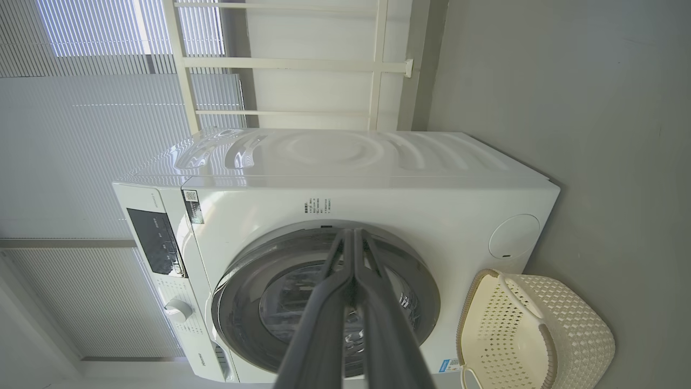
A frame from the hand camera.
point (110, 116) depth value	1.18m
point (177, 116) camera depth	1.20m
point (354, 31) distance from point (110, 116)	1.17m
